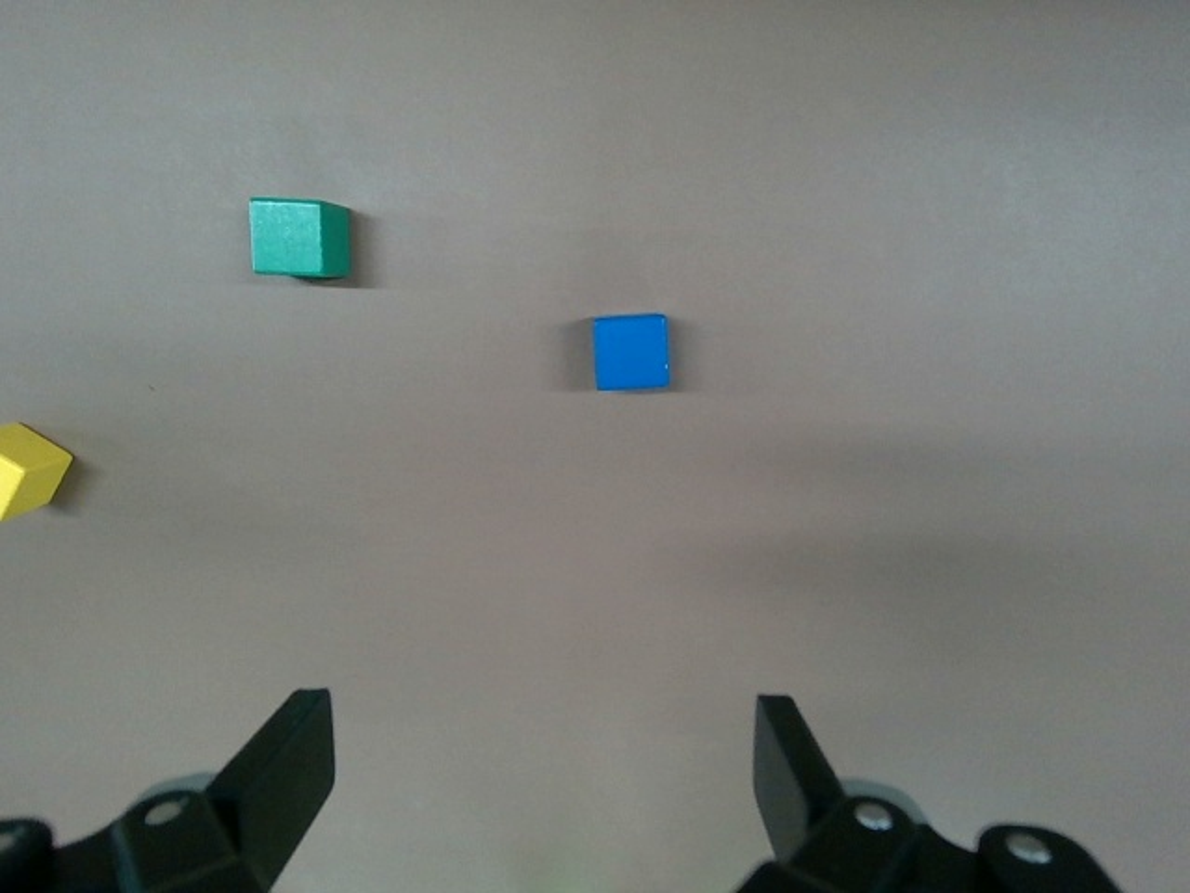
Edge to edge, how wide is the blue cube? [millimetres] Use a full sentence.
Edge to edge, the blue cube spans 50 millimetres.

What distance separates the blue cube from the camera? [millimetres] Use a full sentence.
In camera coordinates, the blue cube has a depth of 489 millimetres.

